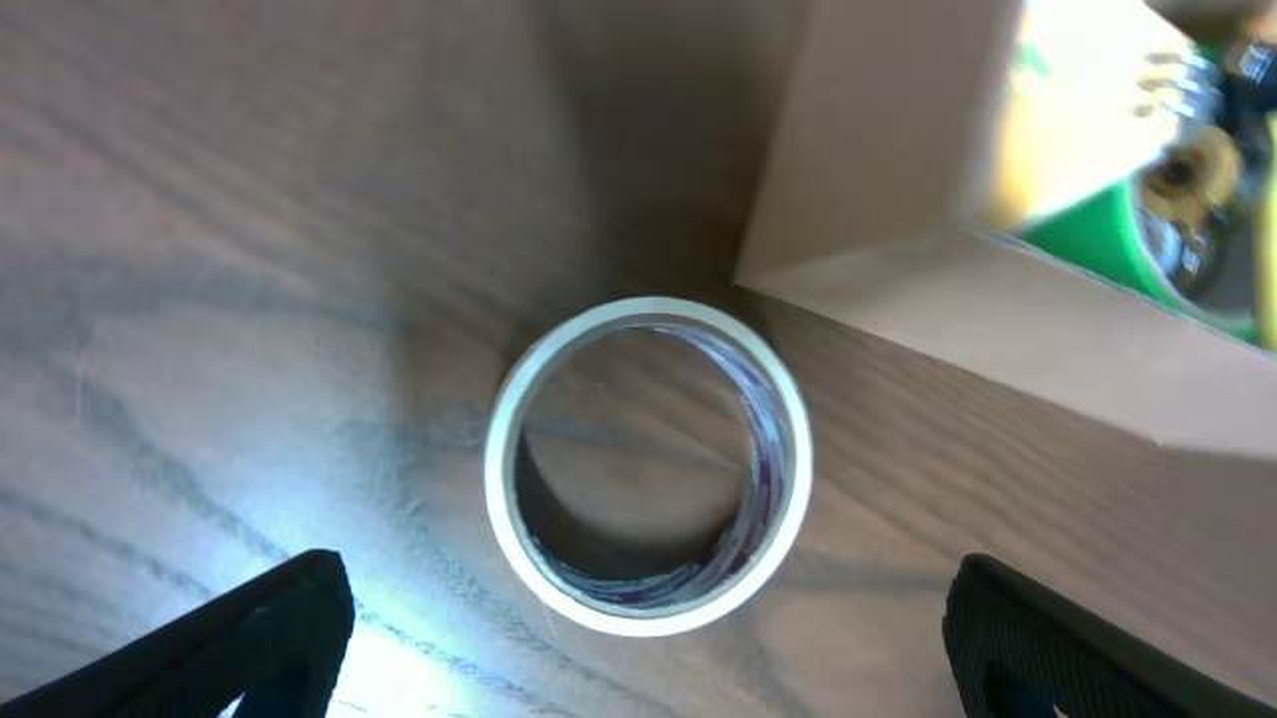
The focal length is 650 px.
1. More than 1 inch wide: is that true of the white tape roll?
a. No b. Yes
b. Yes
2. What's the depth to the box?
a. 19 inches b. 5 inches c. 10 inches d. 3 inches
b. 5 inches
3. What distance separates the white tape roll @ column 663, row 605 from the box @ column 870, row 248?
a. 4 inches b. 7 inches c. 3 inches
a. 4 inches
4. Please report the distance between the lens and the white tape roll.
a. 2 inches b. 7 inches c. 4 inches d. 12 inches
b. 7 inches
